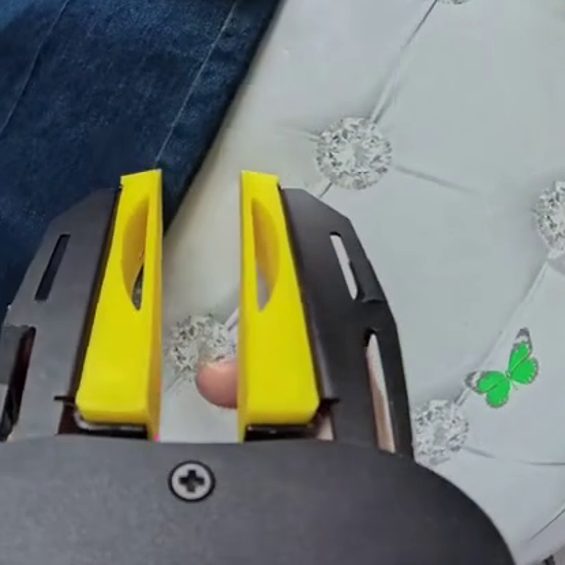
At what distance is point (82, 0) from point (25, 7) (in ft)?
0.165

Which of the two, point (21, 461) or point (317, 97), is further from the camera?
point (317, 97)

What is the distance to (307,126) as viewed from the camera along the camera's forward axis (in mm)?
175

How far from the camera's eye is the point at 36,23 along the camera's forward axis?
0.168m

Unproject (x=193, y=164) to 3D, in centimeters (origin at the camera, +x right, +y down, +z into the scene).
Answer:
(-4.3, -5.7, 17.6)

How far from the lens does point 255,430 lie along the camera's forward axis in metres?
0.069

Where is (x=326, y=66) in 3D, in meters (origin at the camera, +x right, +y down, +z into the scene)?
(0.027, -0.105, 0.172)

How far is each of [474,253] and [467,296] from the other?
0.020 meters

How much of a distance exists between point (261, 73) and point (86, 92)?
0.327 feet

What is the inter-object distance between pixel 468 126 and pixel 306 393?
0.161m

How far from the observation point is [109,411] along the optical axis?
0.201 feet

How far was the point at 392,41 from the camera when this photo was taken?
0.169 m

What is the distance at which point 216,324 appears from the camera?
0.185 m

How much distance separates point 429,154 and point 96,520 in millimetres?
183

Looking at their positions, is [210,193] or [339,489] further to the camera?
[210,193]

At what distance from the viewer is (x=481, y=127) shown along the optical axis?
0.557 ft

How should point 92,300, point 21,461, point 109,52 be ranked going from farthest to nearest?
point 109,52 → point 92,300 → point 21,461

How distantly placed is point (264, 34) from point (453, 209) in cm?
13.0

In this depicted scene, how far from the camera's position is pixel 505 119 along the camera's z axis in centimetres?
16.8

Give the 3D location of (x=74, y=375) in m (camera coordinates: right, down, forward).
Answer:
(-0.037, 0.019, 0.063)

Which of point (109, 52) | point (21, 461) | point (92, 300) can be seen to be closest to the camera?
point (21, 461)

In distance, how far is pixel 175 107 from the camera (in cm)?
17.3

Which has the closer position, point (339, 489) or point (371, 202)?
point (339, 489)
